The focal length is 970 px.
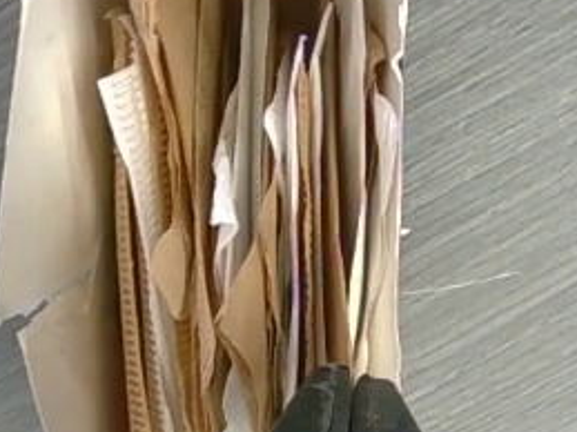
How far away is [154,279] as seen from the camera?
0.165 m

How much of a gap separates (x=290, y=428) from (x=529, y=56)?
0.188 metres

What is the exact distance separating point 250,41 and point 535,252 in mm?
149

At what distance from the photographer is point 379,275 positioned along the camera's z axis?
0.548ft

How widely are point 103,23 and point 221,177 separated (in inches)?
1.31

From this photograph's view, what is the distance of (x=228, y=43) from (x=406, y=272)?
0.447 feet

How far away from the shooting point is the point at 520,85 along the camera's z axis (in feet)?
0.906

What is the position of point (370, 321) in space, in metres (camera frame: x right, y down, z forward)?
(0.015, 0.019, 0.166)

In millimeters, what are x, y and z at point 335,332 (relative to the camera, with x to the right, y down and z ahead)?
(8, 20, 162)

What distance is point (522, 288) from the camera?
0.949ft

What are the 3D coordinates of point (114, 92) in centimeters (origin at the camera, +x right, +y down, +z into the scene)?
(-2.7, -2.0, 15.9)

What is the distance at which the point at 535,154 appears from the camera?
11.02 inches

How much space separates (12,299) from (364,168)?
63 millimetres

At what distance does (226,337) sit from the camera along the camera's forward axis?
0.537 ft

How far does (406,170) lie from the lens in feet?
0.937

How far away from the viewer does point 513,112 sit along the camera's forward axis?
0.278 m

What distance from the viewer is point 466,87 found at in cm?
27.8
